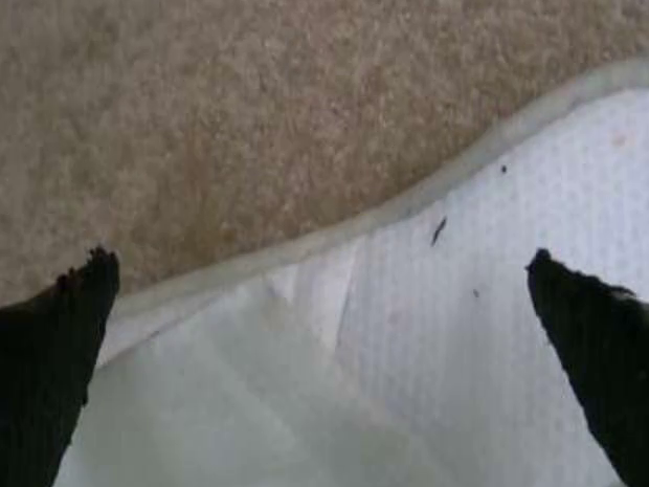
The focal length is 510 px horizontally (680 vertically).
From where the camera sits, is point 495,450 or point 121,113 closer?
point 495,450

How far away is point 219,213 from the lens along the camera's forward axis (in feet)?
0.612

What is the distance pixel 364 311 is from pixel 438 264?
0.027 metres

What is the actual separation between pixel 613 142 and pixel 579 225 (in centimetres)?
2.6

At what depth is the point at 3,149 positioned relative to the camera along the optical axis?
20.8cm

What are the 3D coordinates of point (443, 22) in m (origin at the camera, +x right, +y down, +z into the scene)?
(0.043, -0.061, 0.194)

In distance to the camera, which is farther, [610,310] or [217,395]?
[217,395]

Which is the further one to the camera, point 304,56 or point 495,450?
point 304,56

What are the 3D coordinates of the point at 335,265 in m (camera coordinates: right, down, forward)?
(0.004, 0.006, 0.173)

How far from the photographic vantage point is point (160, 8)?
0.215 metres

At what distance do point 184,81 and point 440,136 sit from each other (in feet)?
0.335

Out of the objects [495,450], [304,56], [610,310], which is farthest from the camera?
[304,56]

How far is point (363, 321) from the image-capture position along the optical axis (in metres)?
0.167

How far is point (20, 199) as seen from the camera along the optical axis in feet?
0.654

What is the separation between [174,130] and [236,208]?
39 mm

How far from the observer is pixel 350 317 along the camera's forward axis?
0.168m

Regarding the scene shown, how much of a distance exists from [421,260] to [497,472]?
0.176 ft

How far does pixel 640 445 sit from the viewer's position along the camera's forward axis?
9.3cm

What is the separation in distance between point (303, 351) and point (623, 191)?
0.108 meters

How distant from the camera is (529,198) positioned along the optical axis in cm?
17.1

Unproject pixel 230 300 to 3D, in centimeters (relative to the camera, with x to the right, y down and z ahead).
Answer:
(-3.2, 1.5, 17.1)

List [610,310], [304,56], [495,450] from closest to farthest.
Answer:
[610,310], [495,450], [304,56]

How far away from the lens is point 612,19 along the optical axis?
0.185 metres
